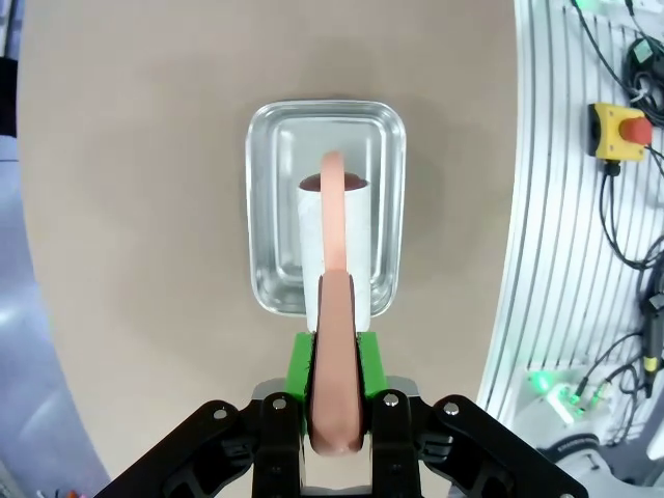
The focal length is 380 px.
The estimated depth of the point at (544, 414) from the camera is 53.4 centimeters.
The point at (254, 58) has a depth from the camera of 32.3 centimeters.
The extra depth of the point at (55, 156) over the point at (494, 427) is 27.1 centimeters.
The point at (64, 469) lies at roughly 188.8 centimeters from the camera.
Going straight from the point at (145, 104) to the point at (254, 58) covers 12.6 centimeters.
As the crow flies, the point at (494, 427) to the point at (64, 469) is 303.8 centimeters.
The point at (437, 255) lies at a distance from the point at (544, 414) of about 41.1 centimeters.
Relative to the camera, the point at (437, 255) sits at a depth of 36.9 centimeters.
